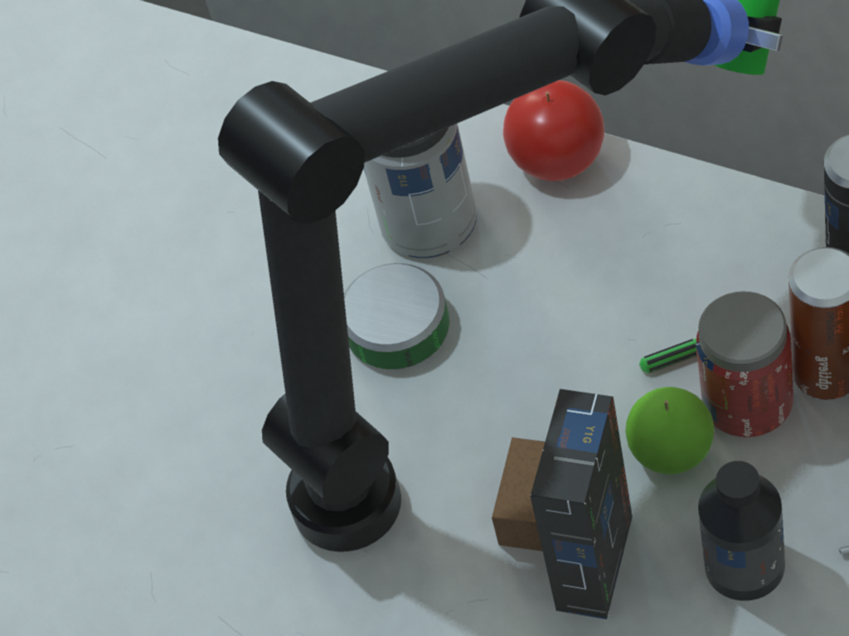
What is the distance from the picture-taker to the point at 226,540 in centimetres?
183.6

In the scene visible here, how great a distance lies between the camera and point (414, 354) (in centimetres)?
188.5

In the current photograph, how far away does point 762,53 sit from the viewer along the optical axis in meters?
1.824

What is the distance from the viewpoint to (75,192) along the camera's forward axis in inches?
80.91

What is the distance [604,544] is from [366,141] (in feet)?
1.189

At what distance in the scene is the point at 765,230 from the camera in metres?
1.924

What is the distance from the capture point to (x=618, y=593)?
5.775 feet

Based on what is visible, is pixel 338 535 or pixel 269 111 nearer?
pixel 269 111

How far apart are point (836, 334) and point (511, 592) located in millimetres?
306

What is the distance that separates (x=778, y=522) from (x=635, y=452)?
5.78 inches

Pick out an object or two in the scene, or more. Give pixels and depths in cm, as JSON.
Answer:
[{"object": "bottle", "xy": [742, 532], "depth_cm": 166.7}, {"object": "screwdriver", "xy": [668, 356], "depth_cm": 185.5}]

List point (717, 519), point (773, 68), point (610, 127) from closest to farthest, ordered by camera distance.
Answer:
point (717, 519) → point (773, 68) → point (610, 127)

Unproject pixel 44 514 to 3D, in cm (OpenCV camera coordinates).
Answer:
(-29.8, 15.4, 187.4)

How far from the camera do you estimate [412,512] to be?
71.87 inches

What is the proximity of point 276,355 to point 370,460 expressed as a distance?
0.208m

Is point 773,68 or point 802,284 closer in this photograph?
point 802,284

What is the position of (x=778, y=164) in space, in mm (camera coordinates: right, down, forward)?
(377, -163, 2544)

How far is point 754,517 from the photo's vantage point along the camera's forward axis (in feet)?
5.460
